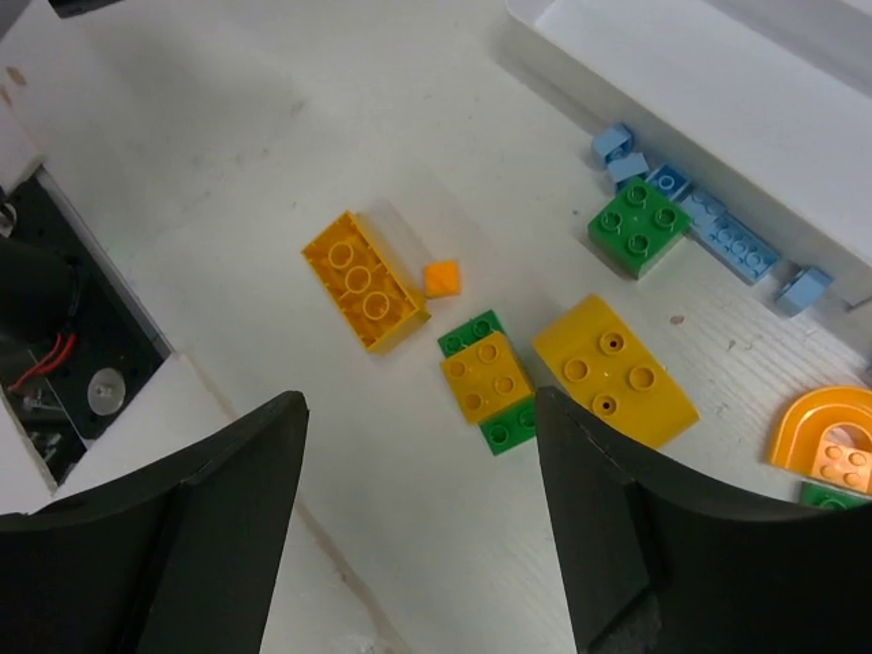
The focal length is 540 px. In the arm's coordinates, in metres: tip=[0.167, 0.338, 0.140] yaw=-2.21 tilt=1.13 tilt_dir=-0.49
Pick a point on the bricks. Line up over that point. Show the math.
Bricks: at (361, 281)
Going straight down, the gripper lands at: (491, 420)
Offset right in the picture ≈ -0.058 m
Offset up in the picture ≈ 0.066 m
Picture right, in the arm's axes = (cos(yaw), sin(yaw)) = (cos(-2.21), sin(-2.21)) = (-0.597, -0.803)
Picture up, in the arm's axes = (-sin(yaw), cos(yaw)) = (0.803, -0.597)
Move = offset right · picture right + offset up · picture up = -0.058 · (-0.597, -0.803) + 0.066 · (0.803, -0.597) = (0.088, 0.007) m
Target = tip + move = (0.167, 0.338) + (0.088, 0.007) = (0.255, 0.345) m
Distance to move = √(0.088² + 0.007²) = 0.088 m
Already lined up (within 0.02 m)? 0.088 ≥ 0.02, so no
